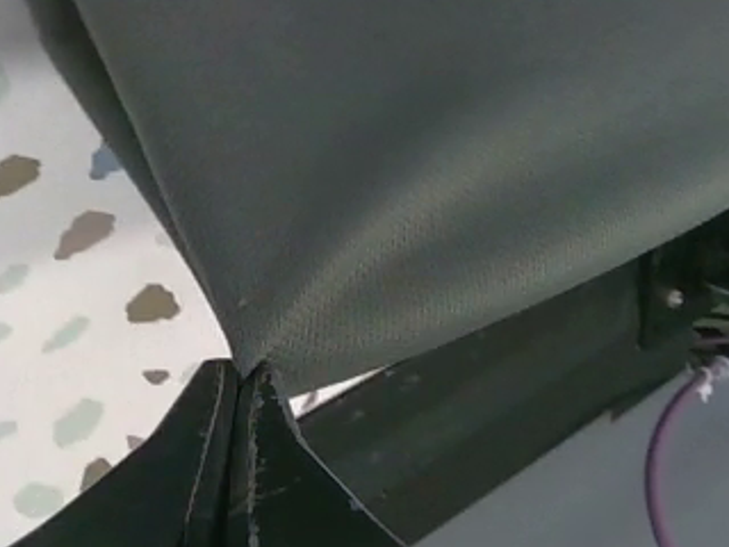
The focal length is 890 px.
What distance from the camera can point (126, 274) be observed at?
0.917ft

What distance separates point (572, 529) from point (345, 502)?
19.41 inches

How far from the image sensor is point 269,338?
0.475ft

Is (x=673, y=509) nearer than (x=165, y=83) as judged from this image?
No

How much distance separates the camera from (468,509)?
462mm

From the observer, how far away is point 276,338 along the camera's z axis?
0.478 feet

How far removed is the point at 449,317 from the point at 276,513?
8.8 centimetres

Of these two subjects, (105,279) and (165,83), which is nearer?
(165,83)

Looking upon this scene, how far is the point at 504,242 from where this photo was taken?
0.565 feet

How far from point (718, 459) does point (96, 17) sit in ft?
1.907

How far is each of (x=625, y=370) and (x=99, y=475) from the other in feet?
1.006

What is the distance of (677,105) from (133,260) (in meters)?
0.165

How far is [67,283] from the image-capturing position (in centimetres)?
26.7

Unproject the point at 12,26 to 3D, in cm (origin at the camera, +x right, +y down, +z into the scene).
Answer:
(-9.3, -6.5, 22.3)

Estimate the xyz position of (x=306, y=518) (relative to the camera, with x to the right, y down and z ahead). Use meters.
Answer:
(-0.005, 0.022, 0.082)

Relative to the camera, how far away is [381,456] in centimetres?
40.0

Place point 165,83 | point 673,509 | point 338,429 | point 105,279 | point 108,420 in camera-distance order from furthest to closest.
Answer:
point 673,509, point 338,429, point 108,420, point 105,279, point 165,83

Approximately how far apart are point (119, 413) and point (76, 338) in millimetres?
37

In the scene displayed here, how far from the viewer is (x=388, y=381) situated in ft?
1.261

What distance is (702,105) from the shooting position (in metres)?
0.225

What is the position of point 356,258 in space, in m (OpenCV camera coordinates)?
(-0.002, -0.003, 0.155)

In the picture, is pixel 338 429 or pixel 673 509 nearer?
pixel 338 429

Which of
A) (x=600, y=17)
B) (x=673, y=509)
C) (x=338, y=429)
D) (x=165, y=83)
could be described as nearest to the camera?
(x=165, y=83)
